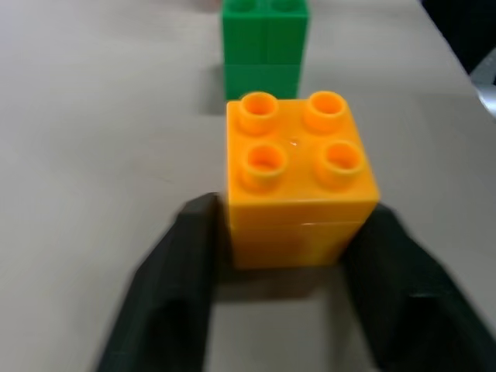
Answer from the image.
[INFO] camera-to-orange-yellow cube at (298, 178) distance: 7 centimetres.
